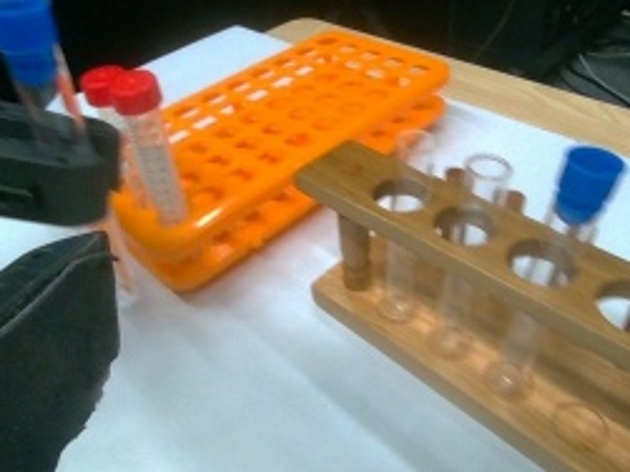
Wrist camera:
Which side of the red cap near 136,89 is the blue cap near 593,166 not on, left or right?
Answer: left
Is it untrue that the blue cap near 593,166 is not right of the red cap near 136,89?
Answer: yes
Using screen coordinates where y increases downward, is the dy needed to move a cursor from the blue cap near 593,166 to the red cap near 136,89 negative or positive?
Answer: negative
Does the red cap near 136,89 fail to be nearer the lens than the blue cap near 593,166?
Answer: yes
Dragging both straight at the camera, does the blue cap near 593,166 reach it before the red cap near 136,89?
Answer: yes
